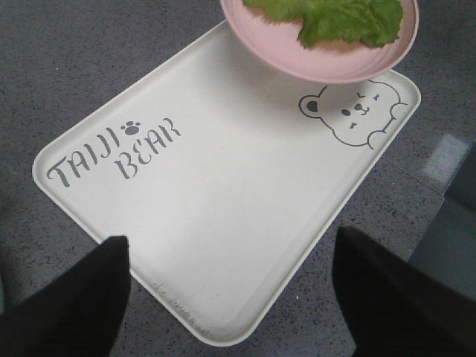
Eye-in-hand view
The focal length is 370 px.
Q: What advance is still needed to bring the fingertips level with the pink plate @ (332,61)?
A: 27.8 cm.
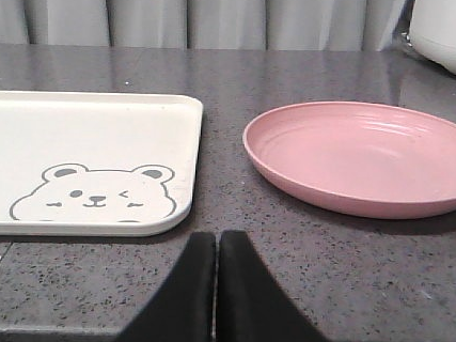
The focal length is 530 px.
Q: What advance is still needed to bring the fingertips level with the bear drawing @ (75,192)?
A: 25.2 cm.
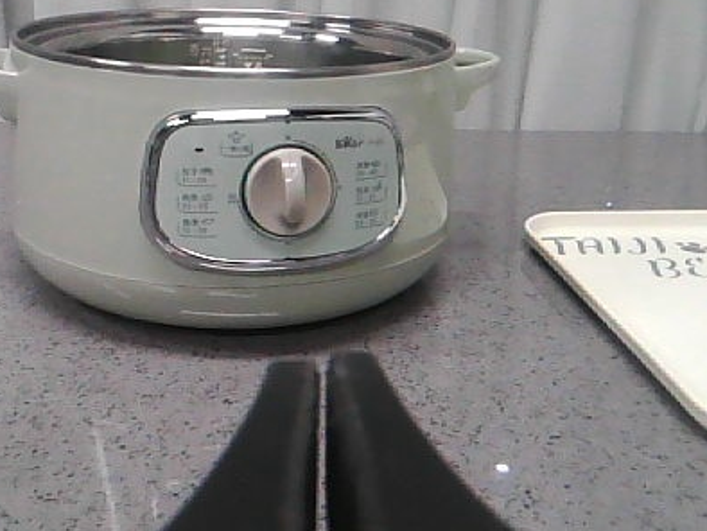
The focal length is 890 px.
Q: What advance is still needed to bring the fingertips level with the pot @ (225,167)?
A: 25.4 cm.
